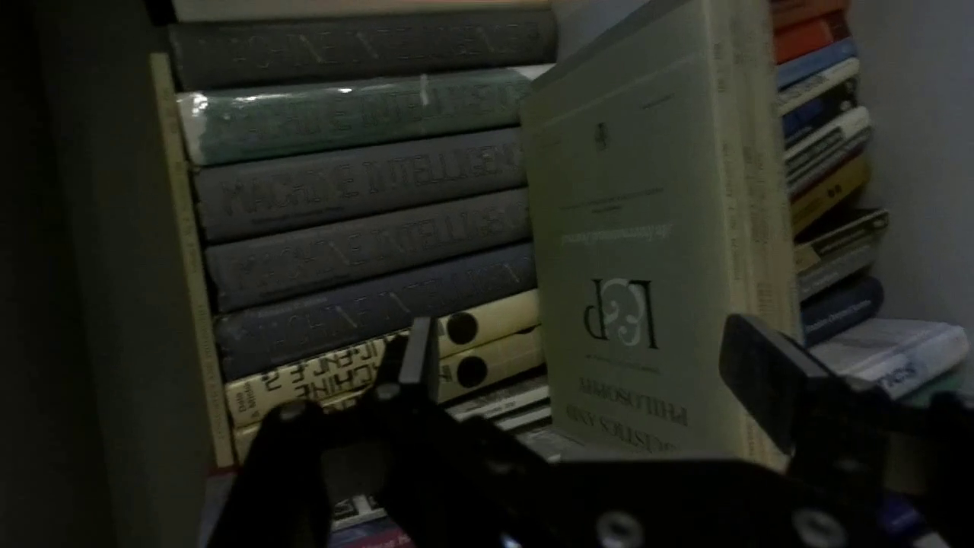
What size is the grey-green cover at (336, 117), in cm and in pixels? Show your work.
True size ≈ 21.2 cm
Edges: (183, 129), (519, 103)
Size in the image = sqrt((519 - 183)^2 + (129 - 103)^2) = 337 px
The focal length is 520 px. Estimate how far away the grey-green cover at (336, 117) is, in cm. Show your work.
Depth = focal length * true size / size in the image = 520 * 21.2 / 337 = 32.7 cm
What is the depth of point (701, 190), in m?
0.234
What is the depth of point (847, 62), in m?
0.549
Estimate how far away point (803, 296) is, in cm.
51.4
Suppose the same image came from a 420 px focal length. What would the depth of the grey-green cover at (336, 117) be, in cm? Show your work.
Depth = focal length * true size / size in the image = 420 * 21.2 / 337 = 26.4 cm
